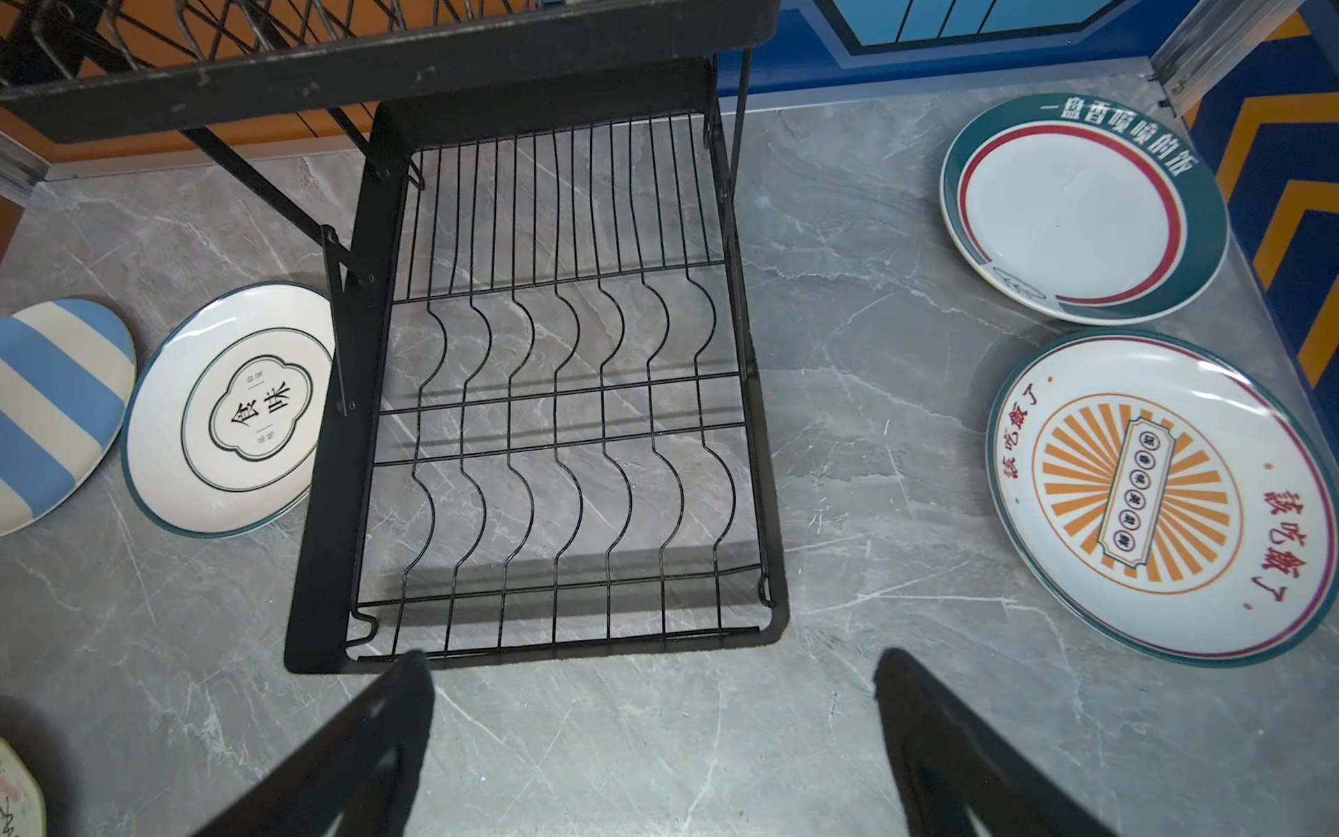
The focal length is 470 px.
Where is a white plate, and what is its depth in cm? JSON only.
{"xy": [230, 393], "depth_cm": 40.1}
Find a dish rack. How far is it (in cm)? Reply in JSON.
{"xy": [541, 507], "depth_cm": 35.1}
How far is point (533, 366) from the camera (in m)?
0.384
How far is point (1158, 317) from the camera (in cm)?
35.9
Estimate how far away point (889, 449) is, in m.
0.345
